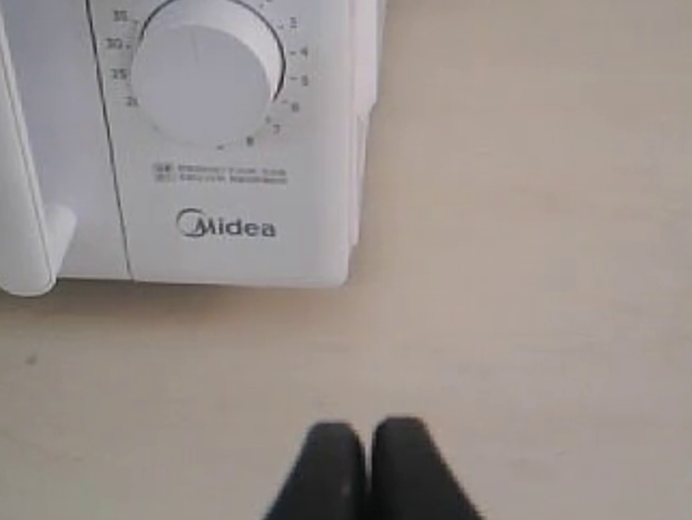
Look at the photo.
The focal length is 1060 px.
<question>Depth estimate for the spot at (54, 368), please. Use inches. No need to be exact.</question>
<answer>The depth is 15 in.</answer>
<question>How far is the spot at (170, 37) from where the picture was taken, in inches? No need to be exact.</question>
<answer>13 in from the camera.</answer>
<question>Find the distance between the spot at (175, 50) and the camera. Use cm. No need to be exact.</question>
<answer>Close to 32 cm.</answer>
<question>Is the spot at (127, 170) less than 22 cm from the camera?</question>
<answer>no</answer>
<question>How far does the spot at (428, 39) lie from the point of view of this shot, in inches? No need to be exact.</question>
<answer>The spot at (428, 39) sits about 24 in away.</answer>
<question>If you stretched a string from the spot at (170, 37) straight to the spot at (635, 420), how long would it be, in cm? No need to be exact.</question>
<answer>Around 20 cm.</answer>
